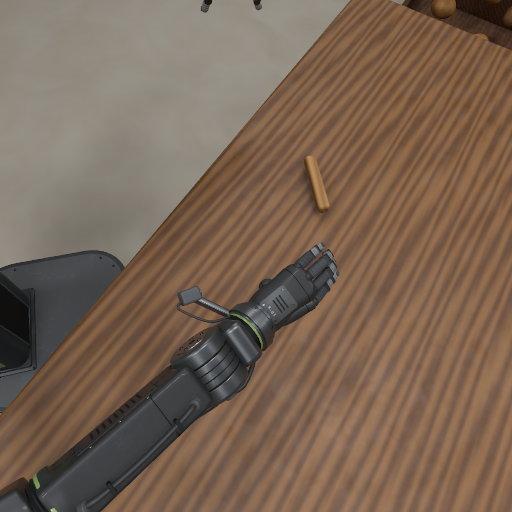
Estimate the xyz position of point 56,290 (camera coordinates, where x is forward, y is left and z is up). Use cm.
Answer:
(123.6, 59.9, -10.4)

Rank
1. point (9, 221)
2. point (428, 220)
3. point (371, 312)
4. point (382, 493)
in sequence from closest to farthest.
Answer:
point (382, 493) → point (371, 312) → point (428, 220) → point (9, 221)

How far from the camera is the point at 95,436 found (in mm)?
400

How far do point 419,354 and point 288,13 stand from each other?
227.4 cm

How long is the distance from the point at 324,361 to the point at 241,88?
171.2 cm

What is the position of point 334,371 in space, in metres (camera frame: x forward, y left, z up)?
(0.660, -0.126, -0.185)

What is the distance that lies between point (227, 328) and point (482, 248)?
57.8 cm

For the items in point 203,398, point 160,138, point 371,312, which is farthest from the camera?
point 160,138

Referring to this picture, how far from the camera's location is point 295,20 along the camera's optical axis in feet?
7.627

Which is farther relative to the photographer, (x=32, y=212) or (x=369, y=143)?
(x=32, y=212)

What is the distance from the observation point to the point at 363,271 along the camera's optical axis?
0.747 meters

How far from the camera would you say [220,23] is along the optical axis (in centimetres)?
225.9

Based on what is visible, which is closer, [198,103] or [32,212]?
[32,212]

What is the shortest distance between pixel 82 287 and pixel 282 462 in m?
0.886

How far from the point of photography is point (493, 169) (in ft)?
2.906

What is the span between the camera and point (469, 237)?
80.0 centimetres

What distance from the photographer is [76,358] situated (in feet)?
2.091

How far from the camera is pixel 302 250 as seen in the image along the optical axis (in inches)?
29.79

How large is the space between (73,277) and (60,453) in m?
0.769

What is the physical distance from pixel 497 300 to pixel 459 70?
617 mm

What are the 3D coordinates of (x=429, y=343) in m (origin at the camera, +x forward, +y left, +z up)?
(0.695, -0.293, -0.148)

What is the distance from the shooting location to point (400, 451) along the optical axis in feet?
2.015

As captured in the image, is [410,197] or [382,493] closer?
[382,493]
